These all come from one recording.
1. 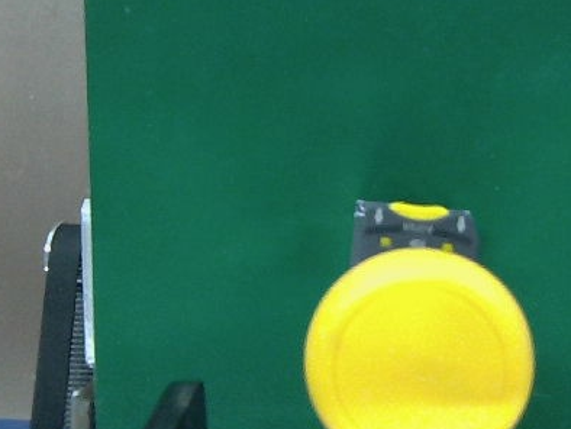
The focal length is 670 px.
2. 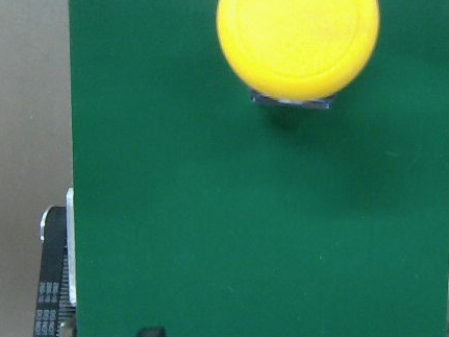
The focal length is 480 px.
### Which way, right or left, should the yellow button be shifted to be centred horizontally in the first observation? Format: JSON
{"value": "left"}

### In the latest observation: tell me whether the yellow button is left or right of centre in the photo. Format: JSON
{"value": "right"}

